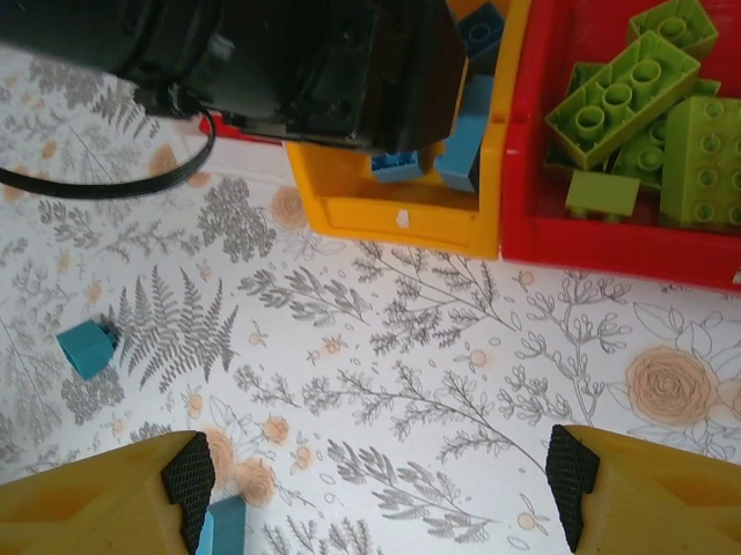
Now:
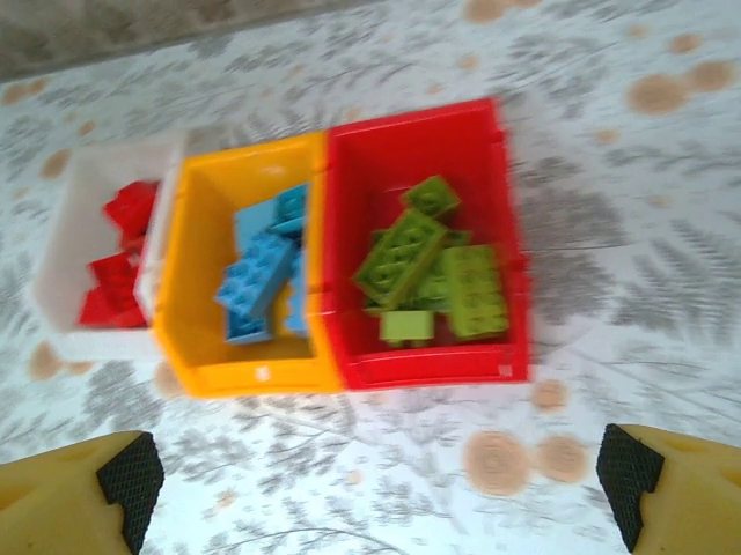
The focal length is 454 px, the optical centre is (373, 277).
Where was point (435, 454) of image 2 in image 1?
[590, 357]
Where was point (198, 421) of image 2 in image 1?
[313, 259]
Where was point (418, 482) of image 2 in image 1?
[561, 383]
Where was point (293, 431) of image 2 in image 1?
[419, 293]
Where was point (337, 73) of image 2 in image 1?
out of view
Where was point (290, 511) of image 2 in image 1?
[401, 375]
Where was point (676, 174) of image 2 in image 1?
out of view
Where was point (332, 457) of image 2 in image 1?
[461, 331]
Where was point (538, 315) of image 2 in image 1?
out of view
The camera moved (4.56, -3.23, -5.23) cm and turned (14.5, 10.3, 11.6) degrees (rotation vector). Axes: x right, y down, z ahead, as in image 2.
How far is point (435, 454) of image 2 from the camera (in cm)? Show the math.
Same point in image 1: (590, 357)
Lens distortion: small
Corrected for the turn = (590, 357) rotated by (-14.5, -10.3, -11.6) degrees = (530, 434)
Parallax in x = 530 - 435 = 95 px
Pixels from centre = 530 - 373 = 157 px
Depth = (focal length * move right - pixels from centre * move ahead) / parallax = (454 * 4.56 - 157 * (-5.23)) / 95 = (2070.24 - (-821.11)) / 95 = 2891.35 / 95 = 30.4 cm
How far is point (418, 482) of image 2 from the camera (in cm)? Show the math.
Same point in image 1: (561, 383)
Lens distortion: small
Corrected for the turn = (561, 383) rotated by (-14.5, -10.3, -11.6) degrees = (512, 468)
Parallax in x = 512 - 418 = 94 px
Pixels from centre = 512 - 373 = 139 px
Depth = (focal length * move right - pixels from centre * move ahead) / parallax = (454 * 4.56 - 139 * (-5.23)) / 94 = (2070.24 - (-726.97)) / 94 = 2797.21 / 94 = 29.8 cm
